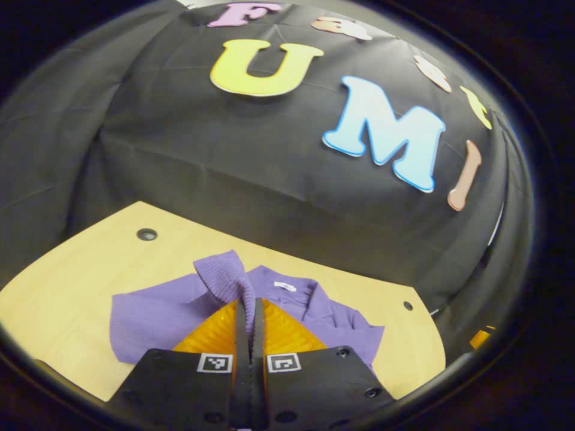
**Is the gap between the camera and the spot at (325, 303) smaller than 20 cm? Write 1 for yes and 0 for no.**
0

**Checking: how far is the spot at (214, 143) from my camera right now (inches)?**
approx. 20.4 in

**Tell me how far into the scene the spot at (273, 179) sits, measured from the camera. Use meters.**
approx. 0.547 m

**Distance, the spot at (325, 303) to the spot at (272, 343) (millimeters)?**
approx. 400 mm

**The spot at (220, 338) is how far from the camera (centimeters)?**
approx. 7.5 cm

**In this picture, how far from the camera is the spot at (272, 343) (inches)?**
approx. 3.0 in

